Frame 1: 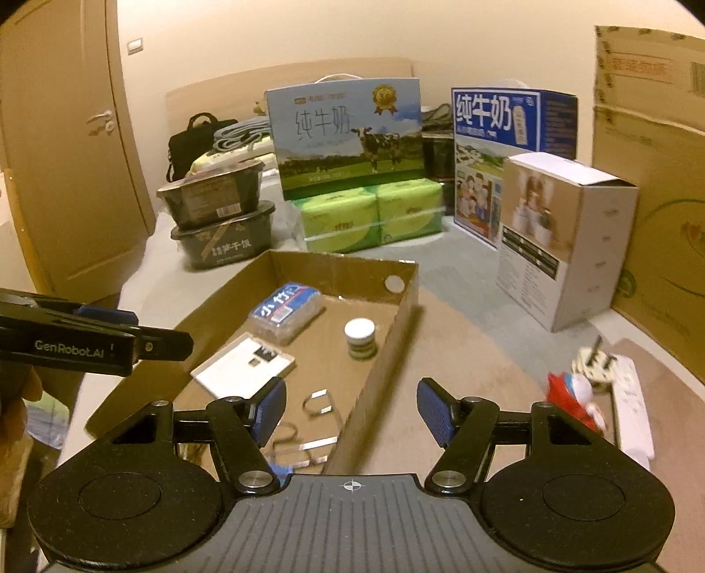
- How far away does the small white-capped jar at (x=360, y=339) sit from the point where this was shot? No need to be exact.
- Approximately 0.33 metres.
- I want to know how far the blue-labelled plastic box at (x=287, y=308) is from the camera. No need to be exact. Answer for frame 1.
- Approximately 0.38 metres.
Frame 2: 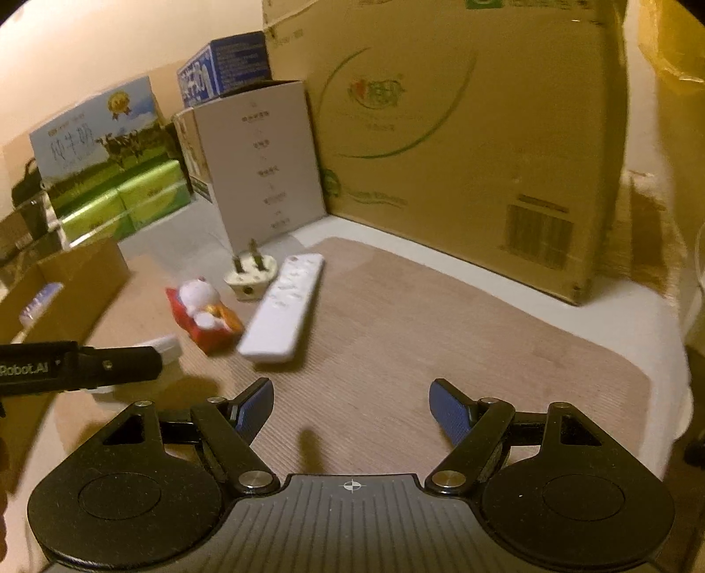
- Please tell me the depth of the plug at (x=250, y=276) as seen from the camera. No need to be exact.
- Approximately 0.29 metres.
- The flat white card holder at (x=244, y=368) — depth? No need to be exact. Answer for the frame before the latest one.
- Approximately 0.34 metres.
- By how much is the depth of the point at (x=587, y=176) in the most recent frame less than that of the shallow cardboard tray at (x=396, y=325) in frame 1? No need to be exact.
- 0.14 metres.
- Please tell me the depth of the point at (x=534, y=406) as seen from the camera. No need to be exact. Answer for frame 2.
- Approximately 0.17 metres.
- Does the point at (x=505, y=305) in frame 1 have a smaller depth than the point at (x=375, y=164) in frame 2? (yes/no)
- No.
